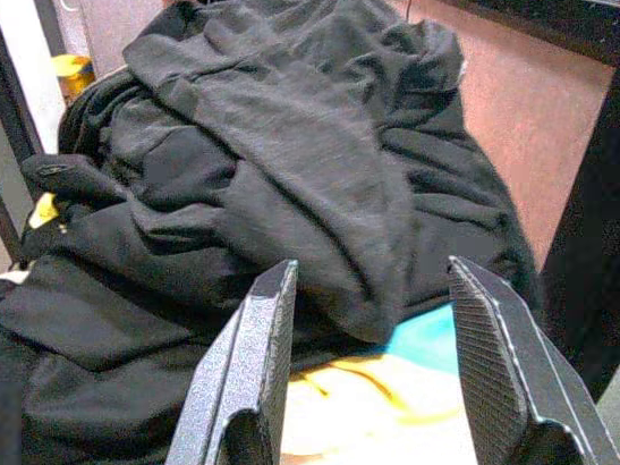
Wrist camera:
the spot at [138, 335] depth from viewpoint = 25 cm
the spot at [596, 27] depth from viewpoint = 53 cm
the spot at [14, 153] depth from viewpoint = 103 cm
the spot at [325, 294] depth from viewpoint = 22 cm
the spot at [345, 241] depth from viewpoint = 22 cm
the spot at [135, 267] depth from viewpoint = 25 cm
